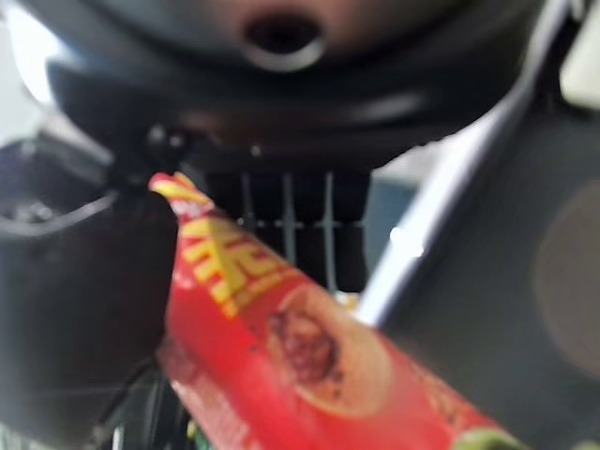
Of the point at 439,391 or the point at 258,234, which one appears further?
the point at 258,234

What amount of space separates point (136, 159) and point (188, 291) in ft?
0.13

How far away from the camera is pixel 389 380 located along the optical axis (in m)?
0.07

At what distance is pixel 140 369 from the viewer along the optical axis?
2.86 inches

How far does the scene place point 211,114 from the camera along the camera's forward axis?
5.2 centimetres

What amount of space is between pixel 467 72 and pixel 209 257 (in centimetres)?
8.0

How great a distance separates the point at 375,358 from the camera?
0.08 meters

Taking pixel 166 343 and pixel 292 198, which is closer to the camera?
pixel 166 343

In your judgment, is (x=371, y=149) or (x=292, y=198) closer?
(x=371, y=149)

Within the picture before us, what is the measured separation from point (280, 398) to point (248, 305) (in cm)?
2.6

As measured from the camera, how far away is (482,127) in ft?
0.80

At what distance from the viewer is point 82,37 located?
0.139 feet

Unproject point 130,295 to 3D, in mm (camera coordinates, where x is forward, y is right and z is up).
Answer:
(63, -37, -14)

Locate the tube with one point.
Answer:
(301, 366)

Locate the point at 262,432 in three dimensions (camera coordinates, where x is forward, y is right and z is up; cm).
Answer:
(6.5, -0.8, -4.6)

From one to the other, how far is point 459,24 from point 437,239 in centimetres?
31.8

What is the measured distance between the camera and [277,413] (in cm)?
6.5

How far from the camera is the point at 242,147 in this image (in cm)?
6.6
